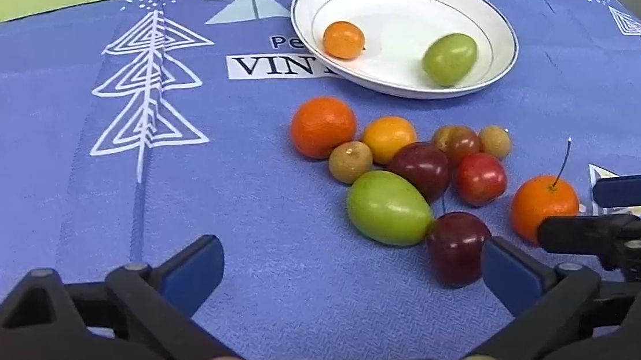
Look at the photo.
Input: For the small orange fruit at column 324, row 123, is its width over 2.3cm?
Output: Yes.
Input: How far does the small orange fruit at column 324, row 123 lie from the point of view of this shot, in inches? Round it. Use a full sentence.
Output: The camera sees the small orange fruit at column 324, row 123 at a depth of 10in.
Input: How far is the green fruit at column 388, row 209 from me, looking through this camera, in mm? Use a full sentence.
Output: Along the camera's viewing axis, the green fruit at column 388, row 209 is 213mm out.
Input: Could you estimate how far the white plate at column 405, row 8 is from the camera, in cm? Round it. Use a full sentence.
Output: Relative to the camera, the white plate at column 405, row 8 sits at a depth of 42cm.
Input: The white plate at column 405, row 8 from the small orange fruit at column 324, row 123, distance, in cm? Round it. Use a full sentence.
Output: The 3D distance between the white plate at column 405, row 8 and the small orange fruit at column 324, row 123 comes to 21cm.
